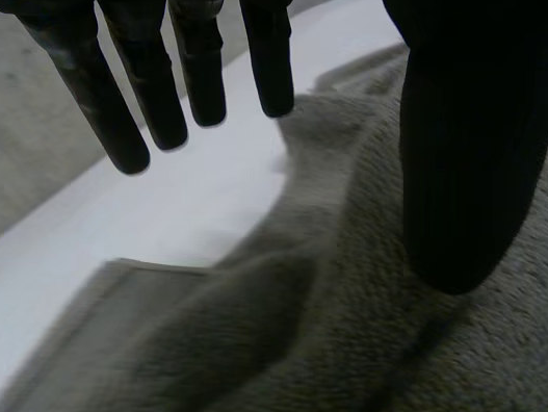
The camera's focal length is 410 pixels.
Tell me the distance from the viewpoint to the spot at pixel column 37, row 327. 0.341 m
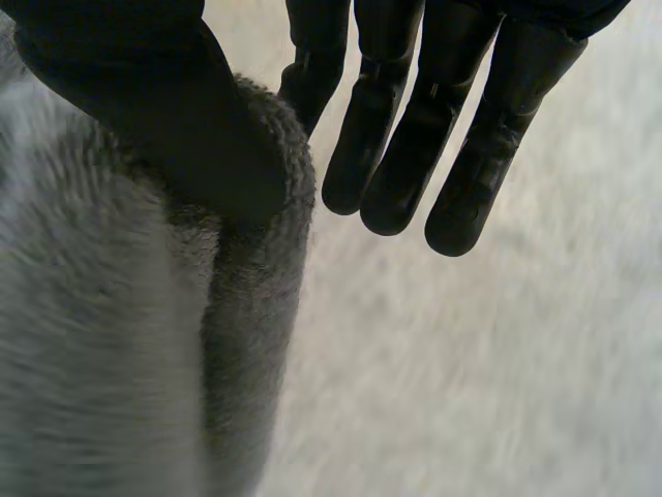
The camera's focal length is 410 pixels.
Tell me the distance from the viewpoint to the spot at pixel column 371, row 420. 0.492 m
